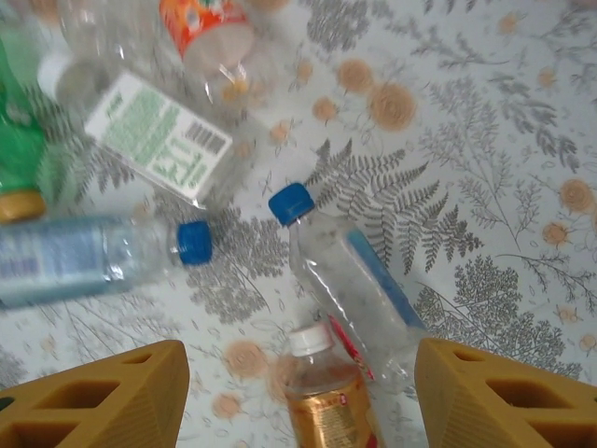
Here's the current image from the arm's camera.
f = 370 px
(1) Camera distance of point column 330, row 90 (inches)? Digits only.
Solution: 12.2
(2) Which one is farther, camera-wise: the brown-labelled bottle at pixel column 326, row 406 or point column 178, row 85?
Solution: point column 178, row 85
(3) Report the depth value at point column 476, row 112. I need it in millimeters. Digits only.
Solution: 314
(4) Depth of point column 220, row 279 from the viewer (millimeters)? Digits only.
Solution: 293
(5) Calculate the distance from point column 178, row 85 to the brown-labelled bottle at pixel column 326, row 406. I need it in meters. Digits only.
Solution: 0.268
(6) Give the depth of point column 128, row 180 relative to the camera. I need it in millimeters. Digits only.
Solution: 295
